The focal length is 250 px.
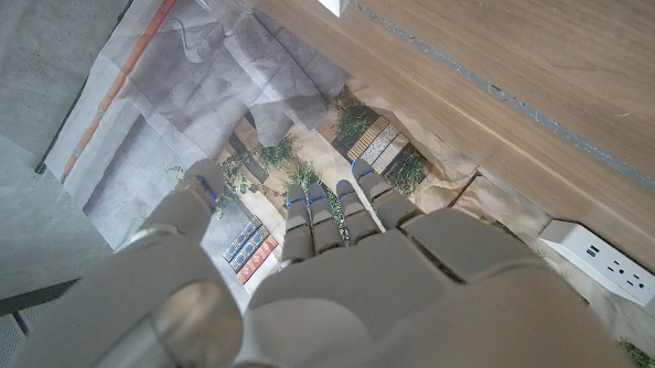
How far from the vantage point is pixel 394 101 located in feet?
1.835

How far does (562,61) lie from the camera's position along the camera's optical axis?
0.201 meters

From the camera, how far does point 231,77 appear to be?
2.267 ft

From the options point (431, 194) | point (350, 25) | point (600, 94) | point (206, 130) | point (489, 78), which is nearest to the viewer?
point (600, 94)

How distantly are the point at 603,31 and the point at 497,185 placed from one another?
405mm

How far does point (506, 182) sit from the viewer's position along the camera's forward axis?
1.630ft

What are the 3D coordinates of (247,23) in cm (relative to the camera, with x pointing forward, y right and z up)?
(68.7, -22.3, 41.0)

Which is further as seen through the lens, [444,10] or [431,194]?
[431,194]

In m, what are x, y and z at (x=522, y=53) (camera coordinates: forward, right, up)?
(0.221, 0.170, 0.105)

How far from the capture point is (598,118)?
0.224 m

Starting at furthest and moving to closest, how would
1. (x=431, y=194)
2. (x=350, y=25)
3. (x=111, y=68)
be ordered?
(x=111, y=68), (x=431, y=194), (x=350, y=25)

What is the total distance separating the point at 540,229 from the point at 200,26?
98.5cm

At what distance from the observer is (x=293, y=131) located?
61.5cm

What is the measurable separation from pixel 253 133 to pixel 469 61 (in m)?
0.532

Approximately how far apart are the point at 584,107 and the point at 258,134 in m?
0.601

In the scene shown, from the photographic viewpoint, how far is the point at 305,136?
604 mm

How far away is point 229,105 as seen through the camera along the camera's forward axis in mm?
704

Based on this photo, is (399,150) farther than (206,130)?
No

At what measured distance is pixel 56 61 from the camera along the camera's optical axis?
30.31 inches

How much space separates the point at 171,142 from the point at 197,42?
0.284 meters

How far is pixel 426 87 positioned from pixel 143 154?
809mm

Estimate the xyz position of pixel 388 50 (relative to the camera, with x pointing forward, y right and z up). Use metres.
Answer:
(0.378, 0.092, 0.186)

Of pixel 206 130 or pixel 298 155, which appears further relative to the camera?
pixel 206 130
